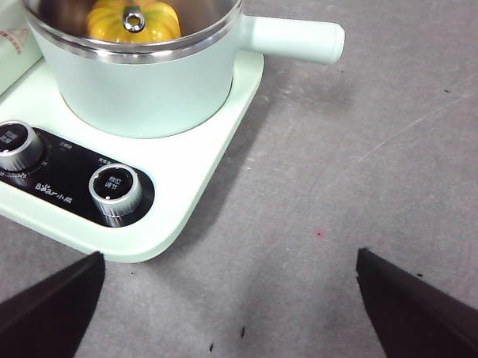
Operator: If this image were displayed mirrored, would the yellow-orange pumpkin at pixel x=107, y=24 show up on the right or left half? Answer in JSON.
Robot: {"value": "right"}
Operator: Trimming the image upward from its lower edge, which of the yellow-orange pumpkin at pixel x=107, y=24 or the steamer at pixel x=146, y=92 is the first to be trimmed off? Answer in JSON.
Robot: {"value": "the steamer"}
Operator: If the steamer at pixel x=146, y=92 is the target, which direction of camera turn would correct the aim, right or left? Answer in JSON.
Robot: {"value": "left"}
